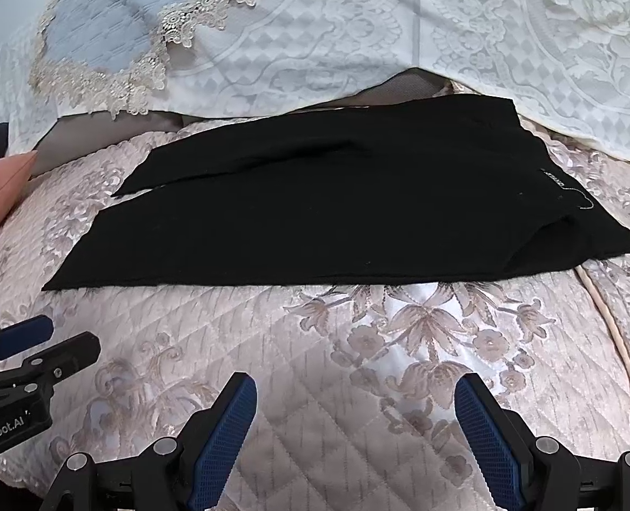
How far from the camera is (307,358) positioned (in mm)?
192

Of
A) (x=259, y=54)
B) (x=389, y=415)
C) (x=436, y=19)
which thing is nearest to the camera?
(x=389, y=415)

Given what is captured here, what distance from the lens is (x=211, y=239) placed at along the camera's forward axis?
0.286 metres

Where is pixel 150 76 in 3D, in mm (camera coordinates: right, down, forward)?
(-337, -364, 540)

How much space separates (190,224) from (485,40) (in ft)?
1.698

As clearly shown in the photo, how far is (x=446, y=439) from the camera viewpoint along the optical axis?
14.3cm

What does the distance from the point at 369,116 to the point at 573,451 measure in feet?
1.413

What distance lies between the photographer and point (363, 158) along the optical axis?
0.339 metres

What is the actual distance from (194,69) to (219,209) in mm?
399

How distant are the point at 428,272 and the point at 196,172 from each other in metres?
0.306

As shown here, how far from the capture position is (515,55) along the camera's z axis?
1.349ft

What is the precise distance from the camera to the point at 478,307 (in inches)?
7.92

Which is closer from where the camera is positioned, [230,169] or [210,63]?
[230,169]

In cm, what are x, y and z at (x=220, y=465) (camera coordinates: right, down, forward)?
(-2.8, 5.7, 7.6)

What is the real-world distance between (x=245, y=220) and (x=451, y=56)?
0.426 metres

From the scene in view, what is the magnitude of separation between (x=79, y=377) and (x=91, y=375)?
0.014 metres

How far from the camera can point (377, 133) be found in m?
0.369

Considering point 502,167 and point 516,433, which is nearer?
point 516,433

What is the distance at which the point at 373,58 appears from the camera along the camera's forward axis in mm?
462

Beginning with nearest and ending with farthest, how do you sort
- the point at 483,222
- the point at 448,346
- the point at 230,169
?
1. the point at 448,346
2. the point at 483,222
3. the point at 230,169

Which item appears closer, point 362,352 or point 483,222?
point 362,352

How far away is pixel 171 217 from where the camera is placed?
33.0 centimetres

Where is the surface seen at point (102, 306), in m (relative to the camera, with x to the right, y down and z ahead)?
(-0.194, 0.040, 0.254)
